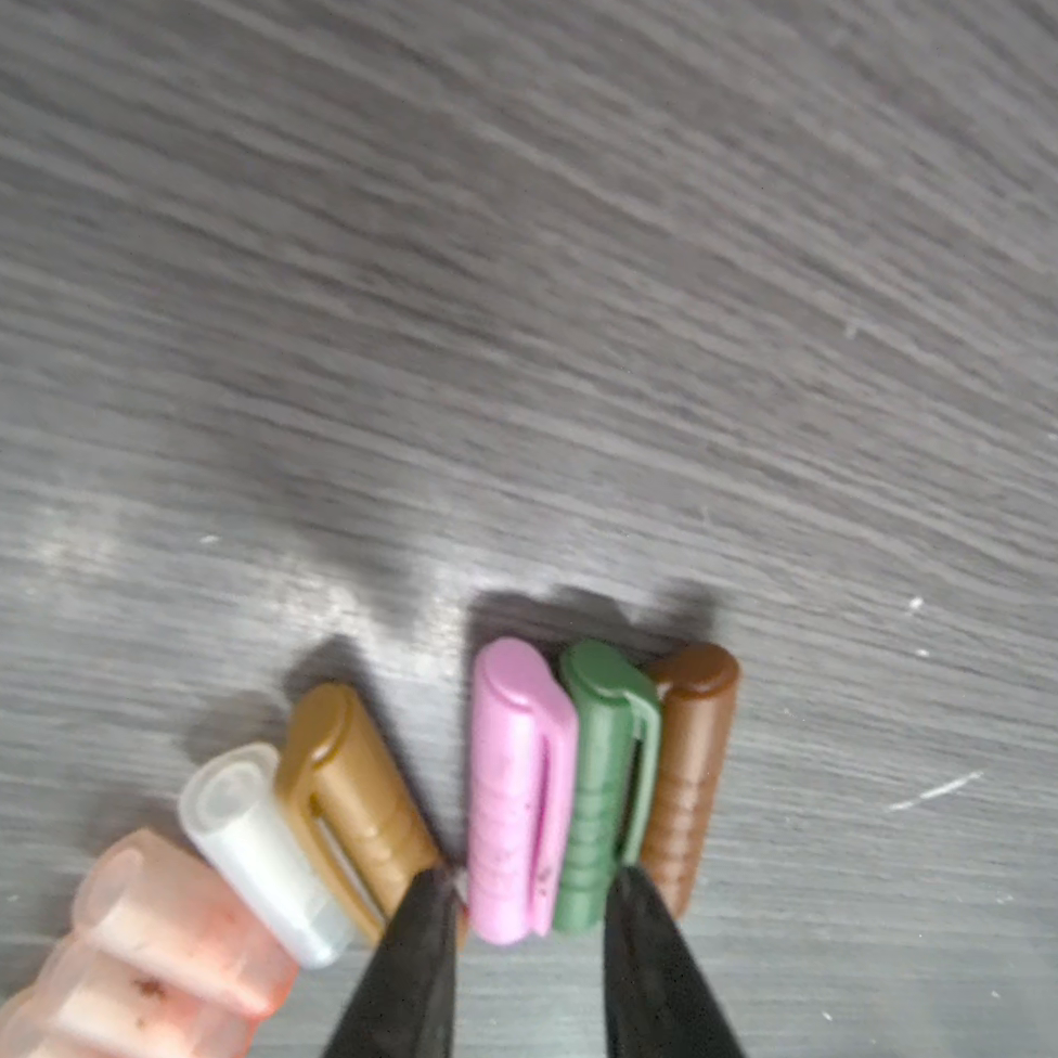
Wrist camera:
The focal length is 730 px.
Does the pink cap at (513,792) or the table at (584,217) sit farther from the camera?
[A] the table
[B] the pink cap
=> [B]
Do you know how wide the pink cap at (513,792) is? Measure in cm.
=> 1.7 cm.
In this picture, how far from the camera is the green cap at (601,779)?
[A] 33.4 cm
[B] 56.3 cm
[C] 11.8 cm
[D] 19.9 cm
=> [C]
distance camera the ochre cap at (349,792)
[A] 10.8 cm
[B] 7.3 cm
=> [A]
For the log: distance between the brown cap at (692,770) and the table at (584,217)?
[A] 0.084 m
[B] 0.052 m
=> [A]
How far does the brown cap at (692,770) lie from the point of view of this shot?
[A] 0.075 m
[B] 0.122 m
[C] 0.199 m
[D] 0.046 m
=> [B]
